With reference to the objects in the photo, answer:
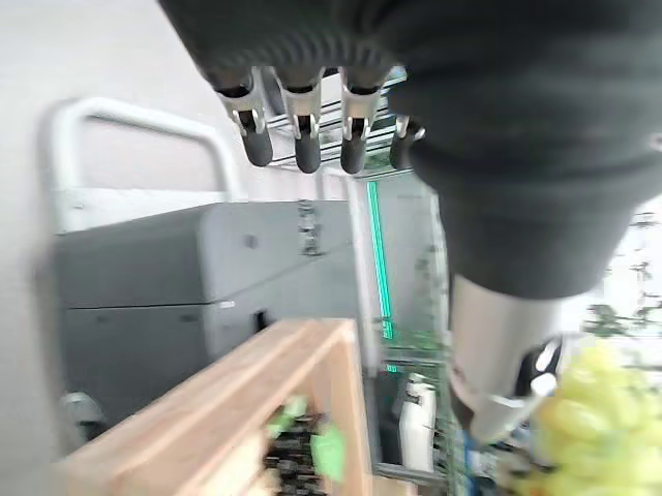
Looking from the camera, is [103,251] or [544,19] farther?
[103,251]

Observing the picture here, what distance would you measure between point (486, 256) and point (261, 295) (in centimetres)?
49.2

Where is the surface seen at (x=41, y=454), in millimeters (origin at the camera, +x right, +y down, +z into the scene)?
(-518, 331, 564)

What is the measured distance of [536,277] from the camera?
0.201ft

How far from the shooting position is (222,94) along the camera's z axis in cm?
12.2

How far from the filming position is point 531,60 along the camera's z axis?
4.3 centimetres

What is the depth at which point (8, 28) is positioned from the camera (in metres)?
0.574

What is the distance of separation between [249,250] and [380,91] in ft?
1.350

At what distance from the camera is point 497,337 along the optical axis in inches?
2.80

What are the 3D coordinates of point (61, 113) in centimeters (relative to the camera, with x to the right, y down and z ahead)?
(-53.4, -29.8, 62.9)

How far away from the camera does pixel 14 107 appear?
57.8 cm

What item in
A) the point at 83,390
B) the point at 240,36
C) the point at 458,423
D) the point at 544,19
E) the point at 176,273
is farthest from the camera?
the point at 83,390

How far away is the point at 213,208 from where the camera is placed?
44.7 centimetres

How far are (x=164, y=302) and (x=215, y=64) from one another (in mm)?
456

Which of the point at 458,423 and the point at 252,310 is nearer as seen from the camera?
the point at 458,423

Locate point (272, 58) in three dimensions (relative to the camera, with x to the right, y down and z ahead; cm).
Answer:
(-1.5, -4.8, 7.5)

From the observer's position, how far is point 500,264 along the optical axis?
0.063 m

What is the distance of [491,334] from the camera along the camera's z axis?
0.072 m

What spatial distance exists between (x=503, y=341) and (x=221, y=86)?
116 millimetres

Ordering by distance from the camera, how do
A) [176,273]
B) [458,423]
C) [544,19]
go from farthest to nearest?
[176,273] → [458,423] → [544,19]

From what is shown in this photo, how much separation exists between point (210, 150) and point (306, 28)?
97.1 centimetres

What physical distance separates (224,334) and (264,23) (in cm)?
43.6

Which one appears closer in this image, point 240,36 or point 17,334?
point 240,36
